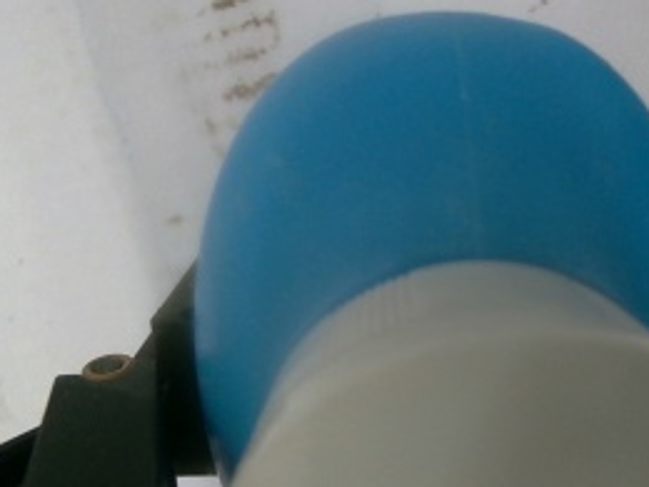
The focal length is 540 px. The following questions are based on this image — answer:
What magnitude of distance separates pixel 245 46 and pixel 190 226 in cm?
8.0

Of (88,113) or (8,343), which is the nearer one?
(88,113)

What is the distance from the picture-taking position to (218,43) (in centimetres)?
21.8

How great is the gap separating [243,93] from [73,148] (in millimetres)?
80

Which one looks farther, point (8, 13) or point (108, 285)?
point (108, 285)

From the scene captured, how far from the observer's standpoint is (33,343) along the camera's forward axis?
0.889ft

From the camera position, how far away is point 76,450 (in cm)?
7.1

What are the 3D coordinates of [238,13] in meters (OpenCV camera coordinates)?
(-0.033, -0.090, 0.214)

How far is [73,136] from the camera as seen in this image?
0.778ft

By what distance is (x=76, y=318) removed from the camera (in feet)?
0.86

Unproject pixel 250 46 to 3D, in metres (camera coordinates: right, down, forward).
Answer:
(-0.029, -0.079, 0.217)

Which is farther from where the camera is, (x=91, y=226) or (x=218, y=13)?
(x=91, y=226)

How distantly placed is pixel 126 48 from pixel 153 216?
0.07 m

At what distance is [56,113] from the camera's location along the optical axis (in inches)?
9.25

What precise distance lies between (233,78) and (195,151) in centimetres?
3.5

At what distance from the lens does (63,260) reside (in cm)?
25.6

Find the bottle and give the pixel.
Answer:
(450, 211)

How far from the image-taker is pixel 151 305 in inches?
10.12
